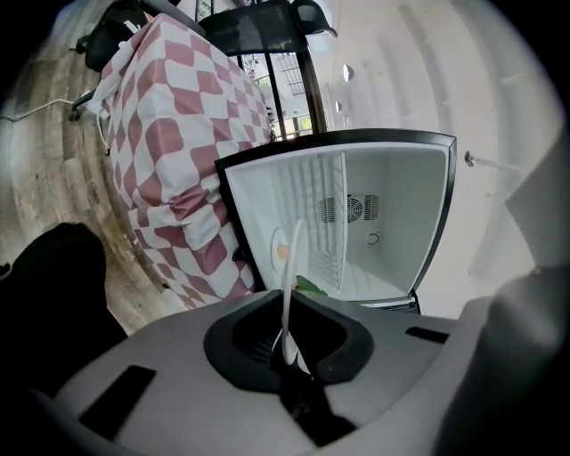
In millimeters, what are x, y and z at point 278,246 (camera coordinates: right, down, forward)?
(-21, 63, 432)

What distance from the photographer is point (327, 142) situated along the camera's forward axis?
18.0 centimetres

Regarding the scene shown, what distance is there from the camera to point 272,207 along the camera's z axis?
44.2cm

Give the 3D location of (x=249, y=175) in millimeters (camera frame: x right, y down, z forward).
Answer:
(-82, -122, 298)

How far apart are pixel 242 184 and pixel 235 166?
0.165 ft

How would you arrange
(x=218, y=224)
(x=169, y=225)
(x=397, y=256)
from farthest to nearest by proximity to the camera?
(x=397, y=256) > (x=218, y=224) > (x=169, y=225)

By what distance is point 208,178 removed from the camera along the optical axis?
0.248m

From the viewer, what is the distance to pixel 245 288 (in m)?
0.359

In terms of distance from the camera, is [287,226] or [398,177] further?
[287,226]

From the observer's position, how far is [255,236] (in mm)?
327

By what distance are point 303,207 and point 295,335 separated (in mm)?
401

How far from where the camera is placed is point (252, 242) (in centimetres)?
31.5

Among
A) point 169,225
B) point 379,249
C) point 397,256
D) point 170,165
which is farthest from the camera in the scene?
point 379,249

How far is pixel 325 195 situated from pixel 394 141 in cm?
27.3

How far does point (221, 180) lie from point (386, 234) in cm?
51.6

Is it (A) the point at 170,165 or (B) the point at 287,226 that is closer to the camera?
(A) the point at 170,165

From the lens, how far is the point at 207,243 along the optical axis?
0.242 metres

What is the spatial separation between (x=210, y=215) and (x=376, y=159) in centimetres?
46.2

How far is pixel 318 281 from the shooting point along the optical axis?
1.318ft

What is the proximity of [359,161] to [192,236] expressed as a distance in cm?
45.9

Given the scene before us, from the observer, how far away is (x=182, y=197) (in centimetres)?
19.3

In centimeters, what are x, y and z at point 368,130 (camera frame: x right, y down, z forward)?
(12.5, -14.4, 15.6)
